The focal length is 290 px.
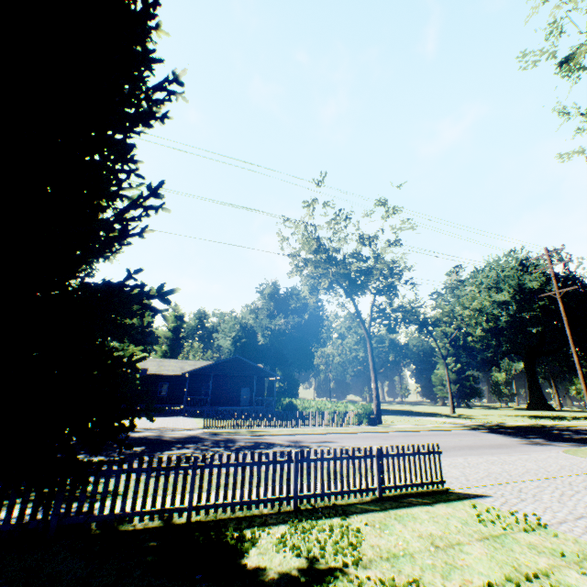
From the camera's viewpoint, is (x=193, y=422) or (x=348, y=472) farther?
(x=193, y=422)

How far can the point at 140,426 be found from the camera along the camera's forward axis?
74.6ft

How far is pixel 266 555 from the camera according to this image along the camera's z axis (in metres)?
5.16

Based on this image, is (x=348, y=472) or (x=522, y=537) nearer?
(x=522, y=537)

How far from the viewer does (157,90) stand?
8500 mm

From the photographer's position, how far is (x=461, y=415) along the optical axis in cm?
4291

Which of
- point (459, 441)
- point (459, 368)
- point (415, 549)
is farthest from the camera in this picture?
point (459, 368)

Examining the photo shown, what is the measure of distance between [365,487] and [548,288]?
226 ft

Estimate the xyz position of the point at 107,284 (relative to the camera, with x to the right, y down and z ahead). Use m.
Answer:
(-3.85, -0.18, 6.08)

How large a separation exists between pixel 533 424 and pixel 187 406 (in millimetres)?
36480

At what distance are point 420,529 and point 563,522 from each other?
142 inches

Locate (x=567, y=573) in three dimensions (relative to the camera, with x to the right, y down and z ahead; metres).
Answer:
(4.50, 4.60, 4.82)

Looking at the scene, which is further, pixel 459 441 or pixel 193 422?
pixel 193 422

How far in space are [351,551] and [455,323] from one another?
5190 centimetres

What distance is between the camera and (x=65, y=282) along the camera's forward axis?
6.18 metres

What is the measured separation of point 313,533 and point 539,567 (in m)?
3.93

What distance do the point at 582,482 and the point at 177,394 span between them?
35480mm

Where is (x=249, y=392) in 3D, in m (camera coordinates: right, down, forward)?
(-5.86, 13.00, 38.69)

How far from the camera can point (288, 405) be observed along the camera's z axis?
139 ft

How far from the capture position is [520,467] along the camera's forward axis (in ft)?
38.9

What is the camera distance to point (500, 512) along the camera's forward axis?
24.1ft

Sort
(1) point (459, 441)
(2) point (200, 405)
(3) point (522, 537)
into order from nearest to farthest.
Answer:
(3) point (522, 537), (1) point (459, 441), (2) point (200, 405)

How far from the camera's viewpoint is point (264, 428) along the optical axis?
21984 mm
